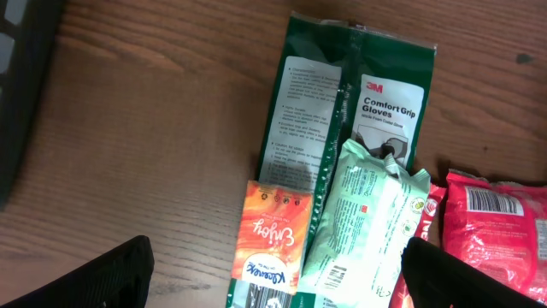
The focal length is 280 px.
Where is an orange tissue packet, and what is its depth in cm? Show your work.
Pixel: (276, 215)
Edges: (263, 286), (281, 187)
Size in pixels = √((281 − 263)² + (286 − 187)²) = 101 px
Real size ≈ 7.4 cm
Distance from the camera = focal length × real size ÷ size in pixels = 280 × 7.4 ÷ 101 = 20.5 cm
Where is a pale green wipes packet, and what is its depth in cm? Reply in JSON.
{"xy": [379, 196], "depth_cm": 21.4}
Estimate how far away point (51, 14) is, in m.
0.23
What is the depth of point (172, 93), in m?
0.25
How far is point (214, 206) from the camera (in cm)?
24.5
